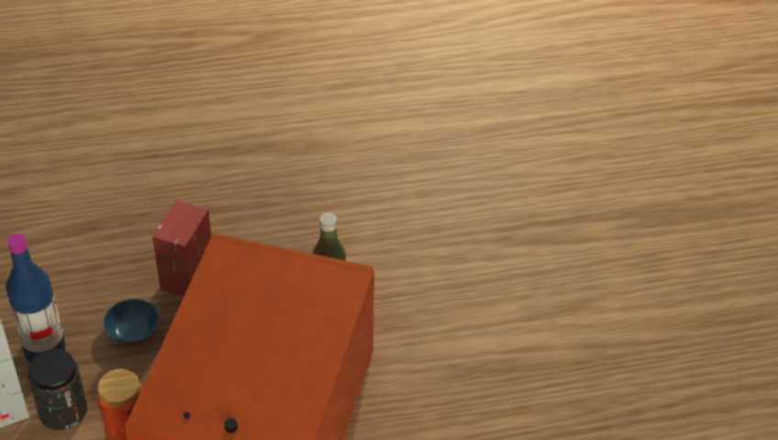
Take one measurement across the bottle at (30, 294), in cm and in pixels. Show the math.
Actual span ≈ 7.4 cm
Edges: (9, 301), (51, 289)
Span in pixels = √((51 − 9)² + (301 − 289)²) = 44 px
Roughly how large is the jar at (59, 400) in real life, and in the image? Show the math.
Actual span ≈ 14.6 cm
Edges: (47, 350), (67, 428)
Span in pixels = √((67 − 47)² + (428 − 350)²) = 81 px
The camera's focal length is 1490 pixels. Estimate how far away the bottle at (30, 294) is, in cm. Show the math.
Depth = focal length × actual span / span in pixels = 1490 × 7.4 / 44 = 250.6 cm
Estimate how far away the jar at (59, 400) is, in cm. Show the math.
Depth = focal length × actual span / span in pixels = 1490 × 14.6 / 81 = 268.6 cm
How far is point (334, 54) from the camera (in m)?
3.267
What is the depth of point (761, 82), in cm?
322.8
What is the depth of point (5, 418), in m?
2.596
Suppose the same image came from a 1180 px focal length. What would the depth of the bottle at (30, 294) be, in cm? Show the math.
Depth = focal length × actual span / span in pixels = 1180 × 7.4 / 44 = 198.5 cm
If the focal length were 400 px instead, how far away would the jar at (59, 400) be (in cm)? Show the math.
Depth = focal length × actual span / span in pixels = 400 × 14.6 / 81 = 72.1 cm
